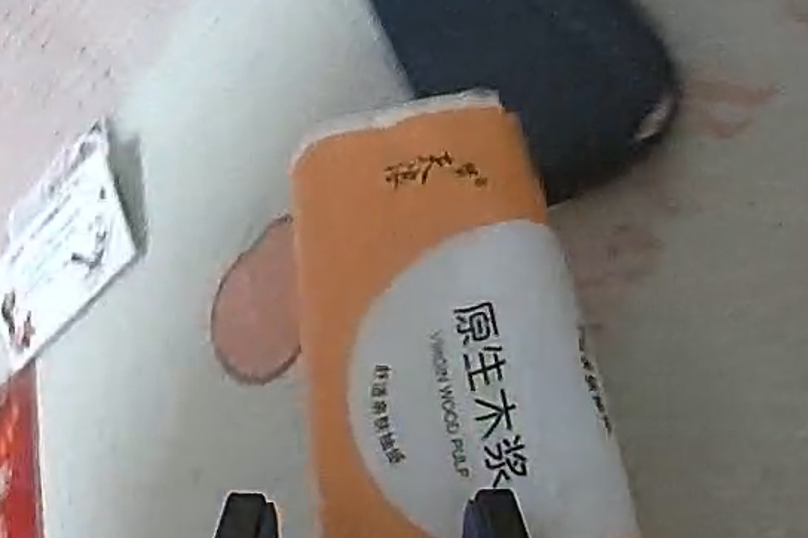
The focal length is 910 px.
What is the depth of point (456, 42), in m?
0.211
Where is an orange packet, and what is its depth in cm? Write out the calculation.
Location: (443, 344)
Opposite edges: (313, 449), (602, 395)
Size in pixels = sqrt((602 - 313)^2 + (449 - 395)^2) = 294 px
Physical size ≈ 4.4 cm
Distance from the camera = focal length * physical size / size in pixels = 910 * 4.4 / 294 = 13.6 cm
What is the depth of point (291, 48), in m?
0.316
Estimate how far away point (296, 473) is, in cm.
25.4
